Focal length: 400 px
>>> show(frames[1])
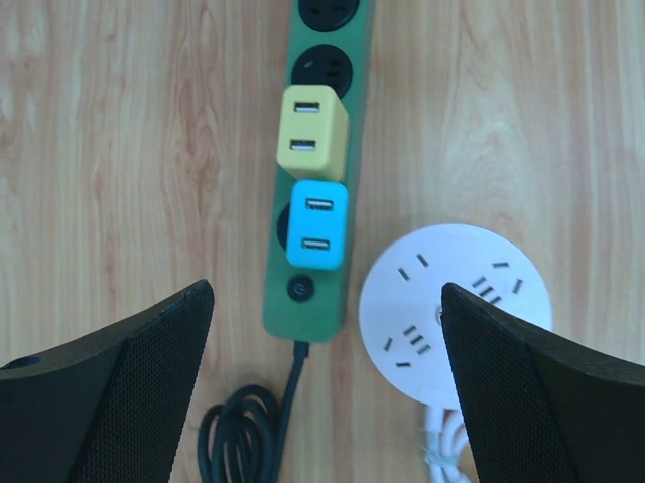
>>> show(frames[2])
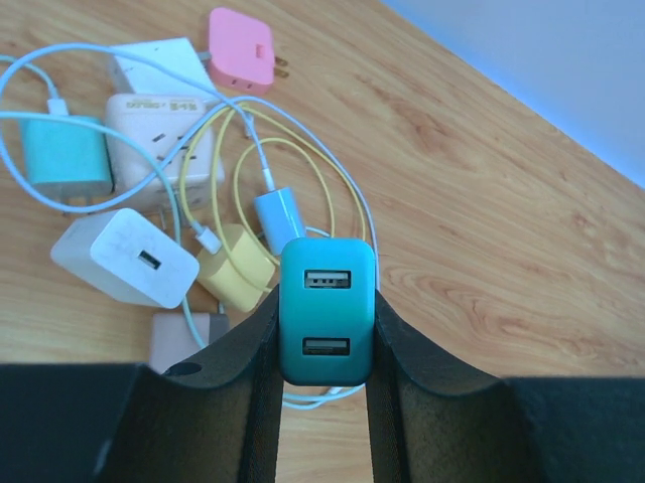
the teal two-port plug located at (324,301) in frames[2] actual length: 1.5 in
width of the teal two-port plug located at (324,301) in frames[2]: 1.0 in
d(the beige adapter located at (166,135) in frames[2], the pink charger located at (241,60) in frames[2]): 5.1 in
